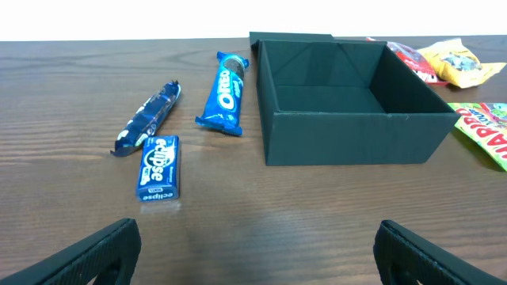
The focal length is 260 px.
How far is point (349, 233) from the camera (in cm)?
24.9
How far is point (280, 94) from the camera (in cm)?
41.0
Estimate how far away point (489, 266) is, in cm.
23.3
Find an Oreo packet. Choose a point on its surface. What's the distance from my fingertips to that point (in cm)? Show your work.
Where the fingertips would meet: pixel (252, 233), depth ≈ 9.5 cm
Oreo packet: pixel (143, 125), depth ≈ 31.0 cm
Forward = object depth - fingertip depth = 31.0 - 9.5 = 21.5 cm
Right of the fingertips ≈ -13.4 cm
Down from the fingertips ≈ -5.5 cm
Straight-line distance = √(forward² + right² + down²) = √(21.5² + (-13.4)² + (-5.5)²) = 25.9 cm
